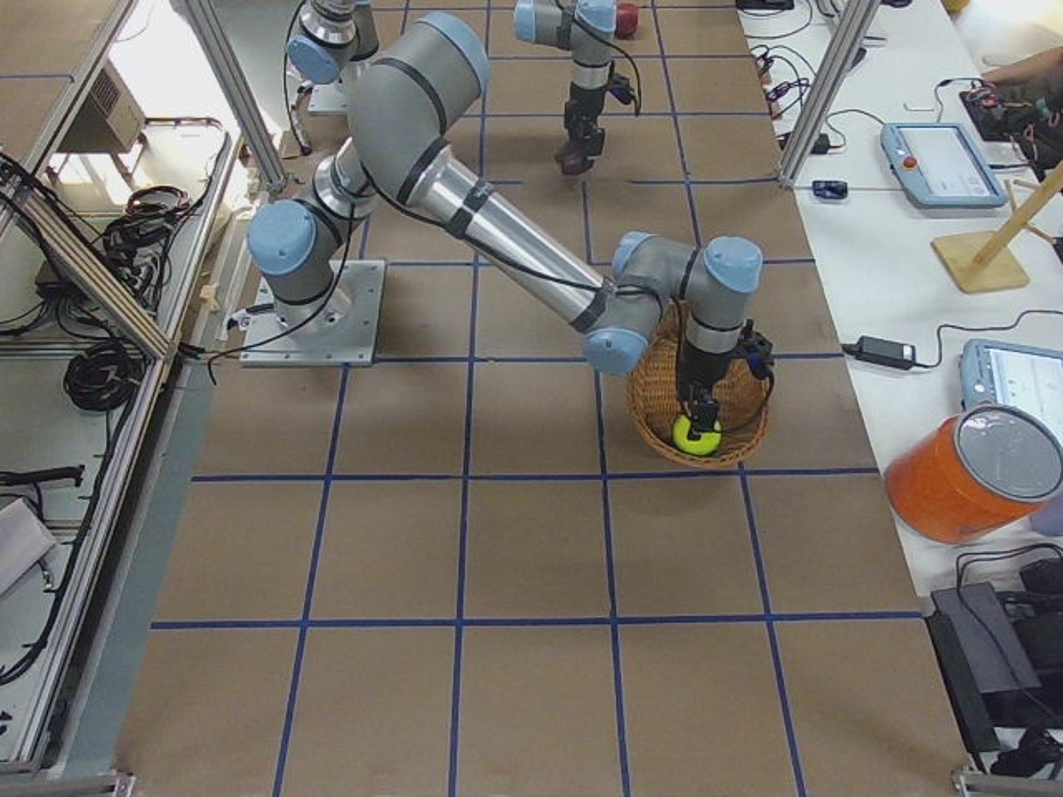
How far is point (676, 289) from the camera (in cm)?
84.3
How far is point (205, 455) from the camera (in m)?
1.08
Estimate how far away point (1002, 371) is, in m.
1.22
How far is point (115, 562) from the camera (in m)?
1.80
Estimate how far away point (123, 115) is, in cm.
225.3
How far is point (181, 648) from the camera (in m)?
0.93
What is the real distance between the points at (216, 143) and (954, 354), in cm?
258.6
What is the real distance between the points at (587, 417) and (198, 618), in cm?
71.0
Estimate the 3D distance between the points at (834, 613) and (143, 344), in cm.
200.3
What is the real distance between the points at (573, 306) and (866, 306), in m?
0.88
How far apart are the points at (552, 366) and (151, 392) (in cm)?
143.5
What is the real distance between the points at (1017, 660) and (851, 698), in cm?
25.0
